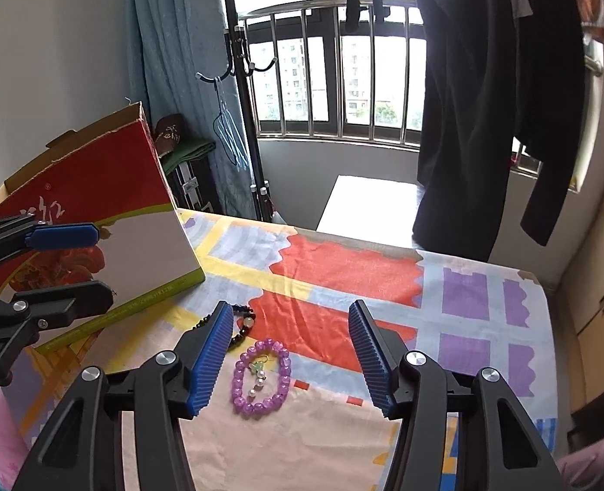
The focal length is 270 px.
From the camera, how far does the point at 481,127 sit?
1.279ft

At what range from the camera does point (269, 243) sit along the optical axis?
36.4 centimetres

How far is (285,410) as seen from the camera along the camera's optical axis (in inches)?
8.03

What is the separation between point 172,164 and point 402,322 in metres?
0.87

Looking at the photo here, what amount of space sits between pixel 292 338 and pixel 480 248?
1.655ft

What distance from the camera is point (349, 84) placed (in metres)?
0.89

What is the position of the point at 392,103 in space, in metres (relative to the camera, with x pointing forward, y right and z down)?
(0.874, 0.348, -0.534)

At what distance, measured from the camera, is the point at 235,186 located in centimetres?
109.3

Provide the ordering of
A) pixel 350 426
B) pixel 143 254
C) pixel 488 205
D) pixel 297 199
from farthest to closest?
1. pixel 297 199
2. pixel 488 205
3. pixel 143 254
4. pixel 350 426

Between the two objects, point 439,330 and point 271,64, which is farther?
point 271,64

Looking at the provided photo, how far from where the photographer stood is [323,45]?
80.9 cm

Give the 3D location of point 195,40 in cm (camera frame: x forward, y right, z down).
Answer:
(69.7, -37.6, -74.2)

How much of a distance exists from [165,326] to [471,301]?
36.1cm

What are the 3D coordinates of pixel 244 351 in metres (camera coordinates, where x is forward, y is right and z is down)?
(0.251, -0.058, 0.107)

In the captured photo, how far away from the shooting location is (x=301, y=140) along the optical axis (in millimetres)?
1042

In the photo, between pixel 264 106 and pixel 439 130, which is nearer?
pixel 439 130

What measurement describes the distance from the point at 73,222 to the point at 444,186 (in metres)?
0.71

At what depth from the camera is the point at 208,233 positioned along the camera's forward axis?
1.287 ft

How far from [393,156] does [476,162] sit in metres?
0.52

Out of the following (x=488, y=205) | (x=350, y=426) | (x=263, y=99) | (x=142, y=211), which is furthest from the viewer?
(x=263, y=99)

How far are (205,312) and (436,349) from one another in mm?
256

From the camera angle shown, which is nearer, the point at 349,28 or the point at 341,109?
the point at 349,28

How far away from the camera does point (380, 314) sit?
0.885 ft
